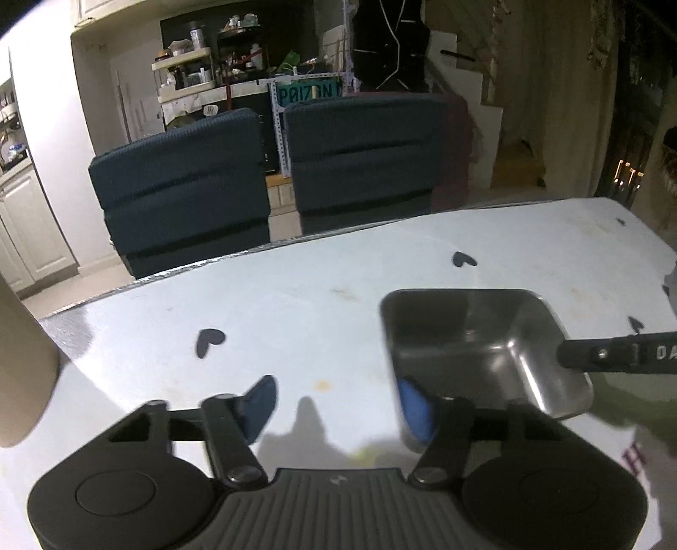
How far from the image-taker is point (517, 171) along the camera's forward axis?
2.032 metres

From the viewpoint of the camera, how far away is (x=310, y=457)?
0.565 feet

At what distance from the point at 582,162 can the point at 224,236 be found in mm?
2529

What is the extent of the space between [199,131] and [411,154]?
44.3cm

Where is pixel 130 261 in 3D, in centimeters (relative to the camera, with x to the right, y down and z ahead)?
(-47.7, -11.2, 61.1)

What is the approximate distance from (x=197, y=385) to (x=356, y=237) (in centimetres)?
20.7

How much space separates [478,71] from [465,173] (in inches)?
27.44

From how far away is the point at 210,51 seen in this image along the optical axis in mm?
1093

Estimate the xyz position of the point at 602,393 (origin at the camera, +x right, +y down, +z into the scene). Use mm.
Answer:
(210, 67, 180)

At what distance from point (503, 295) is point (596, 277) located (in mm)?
192

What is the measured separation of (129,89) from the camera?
125.3cm

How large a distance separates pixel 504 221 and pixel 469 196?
1882 mm

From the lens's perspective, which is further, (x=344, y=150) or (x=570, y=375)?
(x=344, y=150)

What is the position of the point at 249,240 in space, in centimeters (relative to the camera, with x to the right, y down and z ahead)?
(-19.0, -14.9, 65.9)

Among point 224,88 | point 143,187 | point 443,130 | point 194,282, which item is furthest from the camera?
point 224,88

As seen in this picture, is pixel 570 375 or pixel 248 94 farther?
pixel 248 94

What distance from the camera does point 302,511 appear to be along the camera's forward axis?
0.158 ft

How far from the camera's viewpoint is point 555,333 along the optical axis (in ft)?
0.587

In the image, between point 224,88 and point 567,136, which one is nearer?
point 224,88

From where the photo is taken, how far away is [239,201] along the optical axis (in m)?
0.593

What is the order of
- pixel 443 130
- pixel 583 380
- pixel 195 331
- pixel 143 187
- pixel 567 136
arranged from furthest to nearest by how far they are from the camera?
pixel 567 136, pixel 443 130, pixel 143 187, pixel 195 331, pixel 583 380

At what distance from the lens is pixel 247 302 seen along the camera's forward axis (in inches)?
10.27

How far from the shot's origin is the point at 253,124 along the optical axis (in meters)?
0.496
